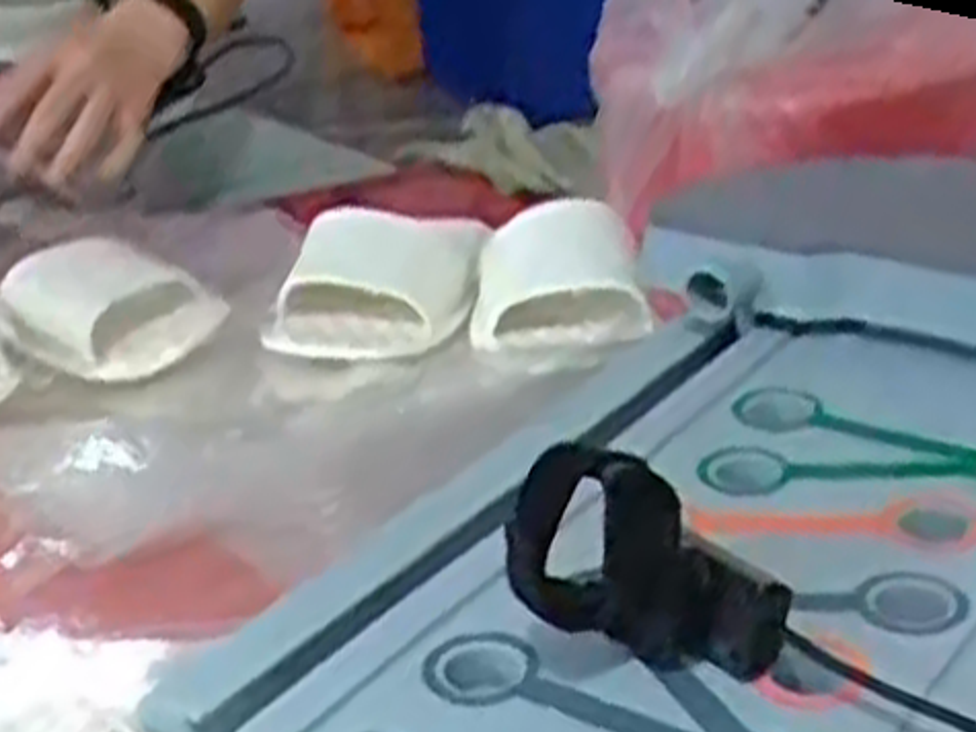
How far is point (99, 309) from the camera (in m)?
0.864
